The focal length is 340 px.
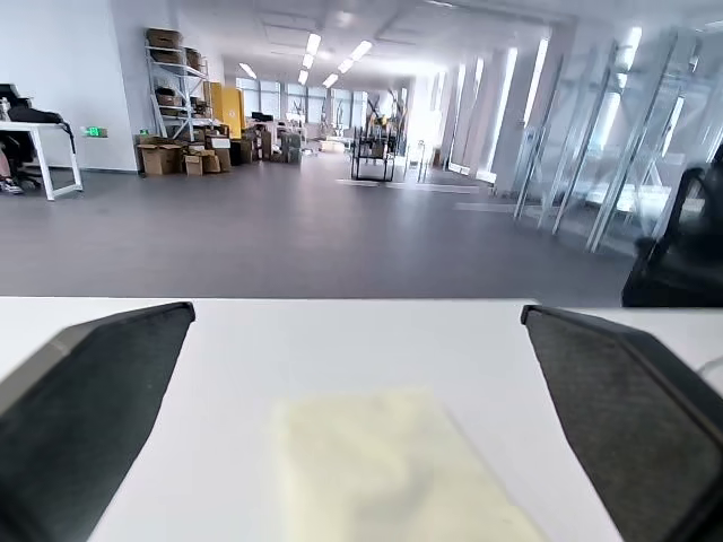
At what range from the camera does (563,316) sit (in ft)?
0.27

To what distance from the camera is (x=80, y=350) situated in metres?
0.06

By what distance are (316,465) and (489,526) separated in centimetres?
11.9

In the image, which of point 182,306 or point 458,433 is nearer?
point 182,306

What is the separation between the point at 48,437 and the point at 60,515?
0.045 ft

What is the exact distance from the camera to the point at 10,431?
0.146 ft

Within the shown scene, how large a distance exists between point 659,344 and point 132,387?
10.5 centimetres

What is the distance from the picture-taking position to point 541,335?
0.291 ft

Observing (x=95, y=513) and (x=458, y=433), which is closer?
(x=95, y=513)

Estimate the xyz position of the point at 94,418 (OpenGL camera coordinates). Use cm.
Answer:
(-4.7, -2.3, -6.0)

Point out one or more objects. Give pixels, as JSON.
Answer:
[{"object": "shelving rack", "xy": [170, 79]}]

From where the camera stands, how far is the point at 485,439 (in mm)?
281

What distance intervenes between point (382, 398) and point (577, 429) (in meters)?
0.25

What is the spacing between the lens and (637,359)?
60 mm

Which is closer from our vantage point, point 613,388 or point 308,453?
point 613,388

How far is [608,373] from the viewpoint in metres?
0.07

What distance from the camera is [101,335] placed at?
0.208ft

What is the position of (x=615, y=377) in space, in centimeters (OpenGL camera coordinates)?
(4.7, -1.6, -6.3)
